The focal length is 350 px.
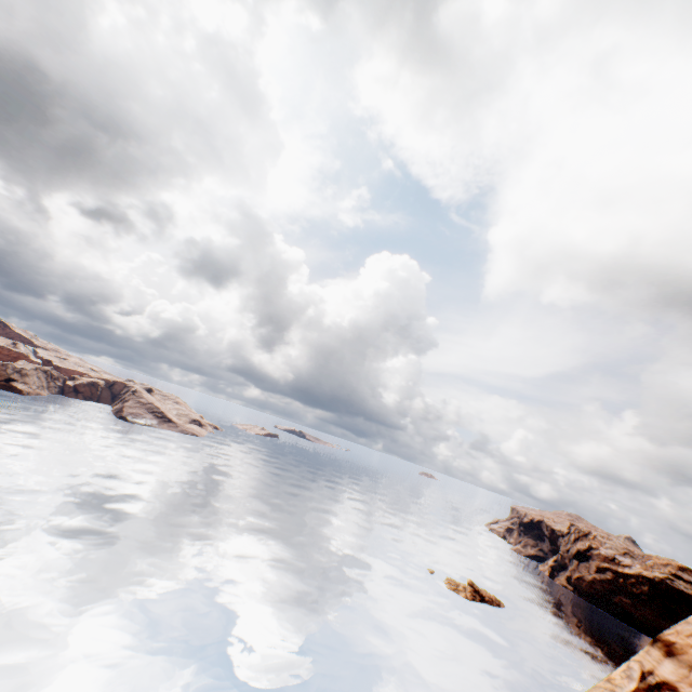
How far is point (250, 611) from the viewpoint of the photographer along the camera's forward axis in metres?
36.5

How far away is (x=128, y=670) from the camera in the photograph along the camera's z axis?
25.2 metres

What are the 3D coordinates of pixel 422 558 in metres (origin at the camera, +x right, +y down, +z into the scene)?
(16.06, 44.75, 72.88)

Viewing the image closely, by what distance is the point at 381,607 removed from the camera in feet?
153

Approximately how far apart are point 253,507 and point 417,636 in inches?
1544

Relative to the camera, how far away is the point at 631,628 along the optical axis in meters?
71.9

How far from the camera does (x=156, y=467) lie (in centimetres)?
7538

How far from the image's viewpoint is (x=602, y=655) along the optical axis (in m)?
54.1

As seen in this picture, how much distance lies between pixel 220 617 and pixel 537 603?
215 ft

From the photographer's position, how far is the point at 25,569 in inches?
1257

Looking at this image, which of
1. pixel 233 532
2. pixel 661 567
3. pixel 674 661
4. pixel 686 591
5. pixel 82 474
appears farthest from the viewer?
pixel 661 567

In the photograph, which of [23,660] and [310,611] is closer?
[23,660]

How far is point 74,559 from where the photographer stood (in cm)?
3556

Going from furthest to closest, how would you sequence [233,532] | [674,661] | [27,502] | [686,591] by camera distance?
1. [686,591]
2. [233,532]
3. [27,502]
4. [674,661]

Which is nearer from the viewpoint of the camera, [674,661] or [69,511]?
[674,661]

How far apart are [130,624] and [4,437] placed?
5645 cm

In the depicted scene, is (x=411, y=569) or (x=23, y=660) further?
(x=411, y=569)

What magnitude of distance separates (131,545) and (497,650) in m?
48.5

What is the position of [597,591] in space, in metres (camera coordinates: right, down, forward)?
(56.76, 55.54, 78.12)

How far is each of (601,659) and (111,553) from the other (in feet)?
234

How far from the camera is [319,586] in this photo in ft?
153

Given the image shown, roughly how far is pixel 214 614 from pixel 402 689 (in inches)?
757

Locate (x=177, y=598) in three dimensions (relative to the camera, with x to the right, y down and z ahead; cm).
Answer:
(-1695, 2545, 3488)
